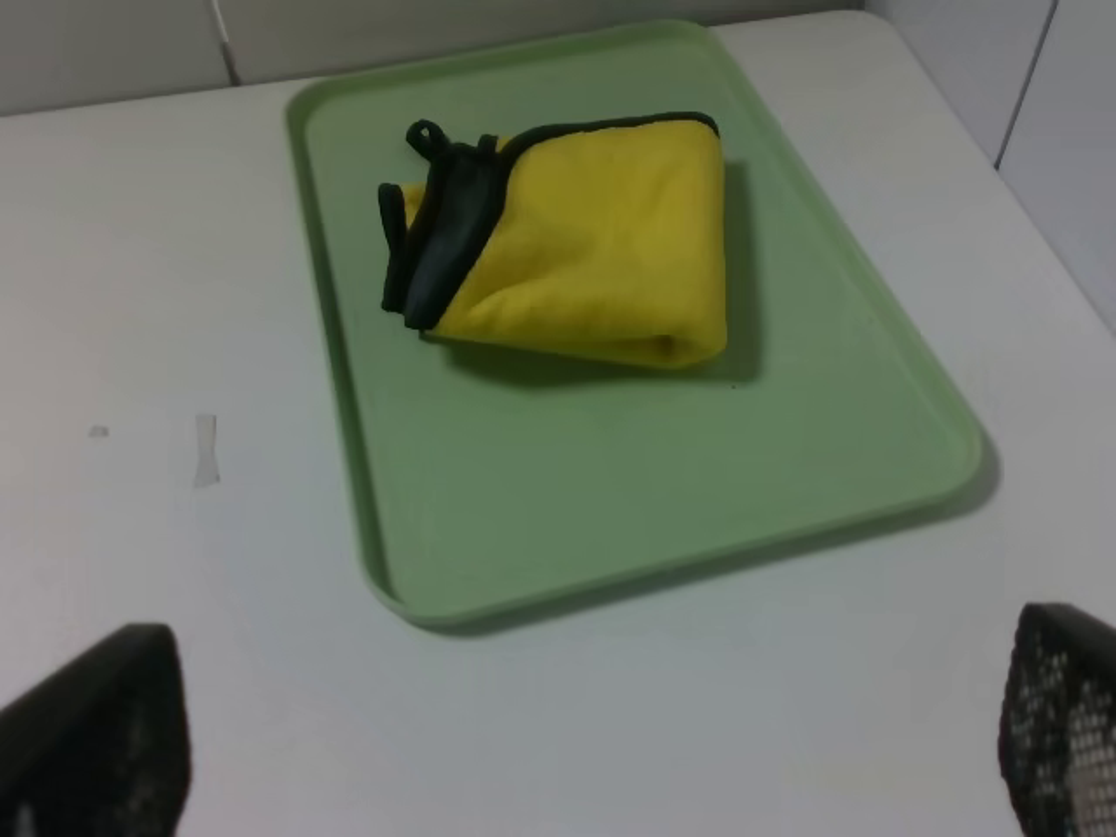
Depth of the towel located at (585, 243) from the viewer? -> ~503 millimetres
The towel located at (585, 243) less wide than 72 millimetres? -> no
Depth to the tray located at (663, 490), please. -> ~459 millimetres
